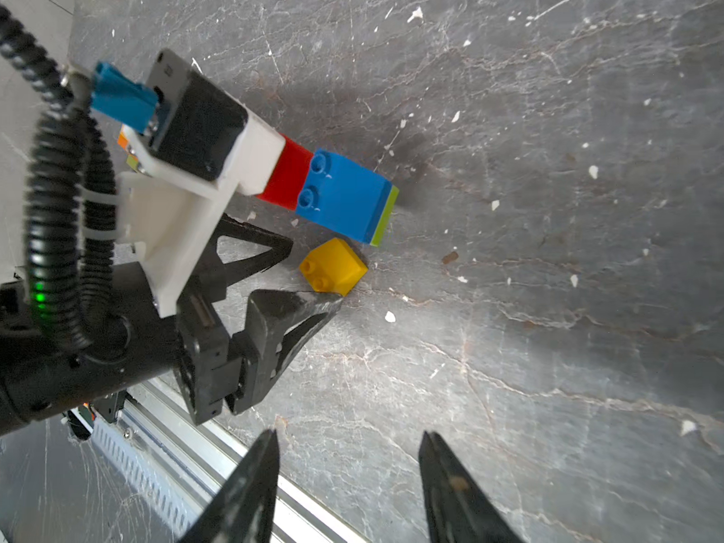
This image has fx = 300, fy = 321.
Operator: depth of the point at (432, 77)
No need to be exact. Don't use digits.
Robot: twenty-two centimetres
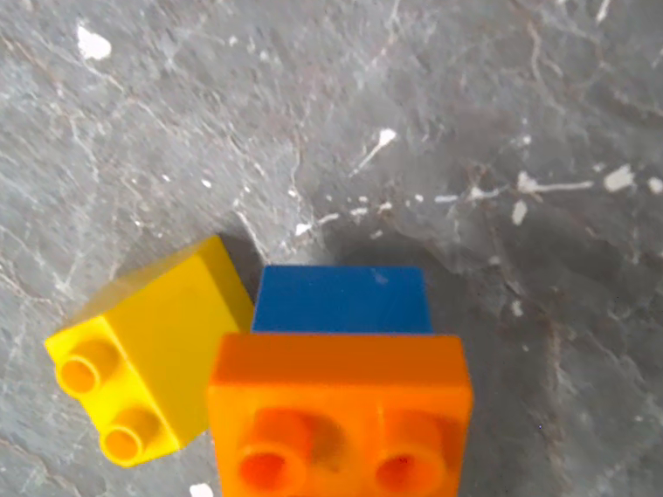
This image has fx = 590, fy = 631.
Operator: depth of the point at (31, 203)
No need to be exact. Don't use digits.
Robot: fourteen centimetres
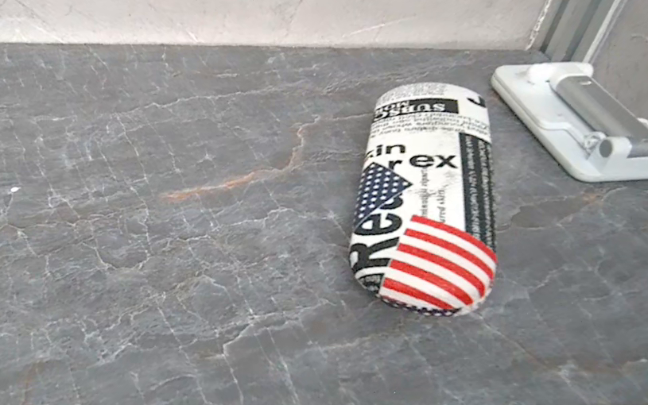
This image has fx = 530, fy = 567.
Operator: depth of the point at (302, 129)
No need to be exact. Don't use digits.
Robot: thirty-five centimetres
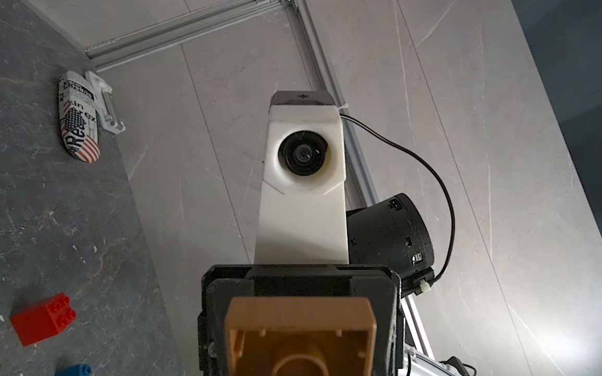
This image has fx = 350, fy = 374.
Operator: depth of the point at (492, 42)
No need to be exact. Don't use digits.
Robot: eighty centimetres
